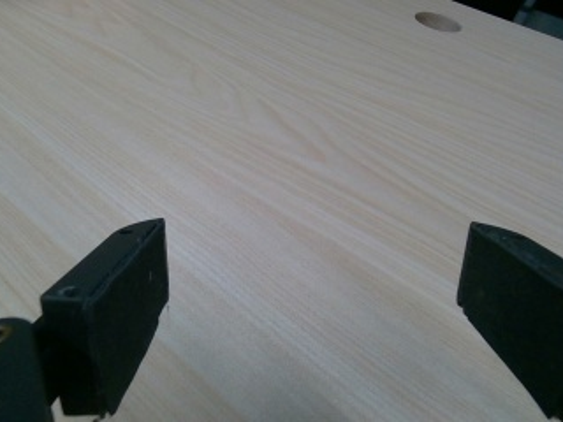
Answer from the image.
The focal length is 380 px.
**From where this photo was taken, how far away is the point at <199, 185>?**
19.7 centimetres.

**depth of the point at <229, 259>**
17.0 centimetres.

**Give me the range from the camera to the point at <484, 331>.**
9.1 centimetres.

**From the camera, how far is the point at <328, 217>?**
19.5 centimetres.

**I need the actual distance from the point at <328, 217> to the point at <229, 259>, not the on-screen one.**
5.6 centimetres.

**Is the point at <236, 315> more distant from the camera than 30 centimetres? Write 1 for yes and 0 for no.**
0

